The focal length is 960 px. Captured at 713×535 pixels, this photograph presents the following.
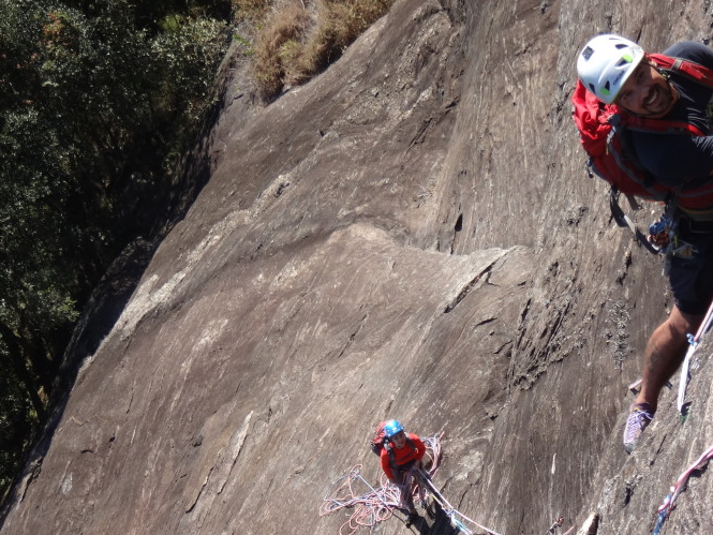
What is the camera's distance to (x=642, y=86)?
5.03 m

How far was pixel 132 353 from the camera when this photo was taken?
16.2m

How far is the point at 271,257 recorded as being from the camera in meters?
14.7

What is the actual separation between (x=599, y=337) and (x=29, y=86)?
17.6m

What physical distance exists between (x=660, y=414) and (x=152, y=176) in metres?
18.3

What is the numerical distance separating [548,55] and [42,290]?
1326 cm

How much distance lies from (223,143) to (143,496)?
8275mm

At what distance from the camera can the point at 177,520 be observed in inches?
485

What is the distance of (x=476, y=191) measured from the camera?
12.1m

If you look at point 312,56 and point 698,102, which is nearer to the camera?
point 698,102

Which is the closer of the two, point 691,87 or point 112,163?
point 691,87

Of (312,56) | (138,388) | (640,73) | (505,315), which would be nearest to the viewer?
(640,73)

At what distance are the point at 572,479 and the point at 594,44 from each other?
10.9 feet

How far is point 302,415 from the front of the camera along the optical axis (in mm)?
11367

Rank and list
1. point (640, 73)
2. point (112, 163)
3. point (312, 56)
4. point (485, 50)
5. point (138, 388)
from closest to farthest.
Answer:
point (640, 73), point (485, 50), point (138, 388), point (312, 56), point (112, 163)

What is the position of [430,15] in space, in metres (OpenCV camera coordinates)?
(1.14, -3.90, 15.18)

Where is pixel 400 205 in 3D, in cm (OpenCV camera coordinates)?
(62, -88, 1371)

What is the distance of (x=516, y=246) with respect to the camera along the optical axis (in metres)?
10.5

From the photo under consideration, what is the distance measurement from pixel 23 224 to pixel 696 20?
16.5 m

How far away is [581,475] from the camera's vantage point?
6949 mm

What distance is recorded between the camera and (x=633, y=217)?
23.6 ft

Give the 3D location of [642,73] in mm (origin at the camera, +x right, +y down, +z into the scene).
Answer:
(1457, -986, 5011)

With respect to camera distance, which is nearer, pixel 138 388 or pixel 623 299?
pixel 623 299
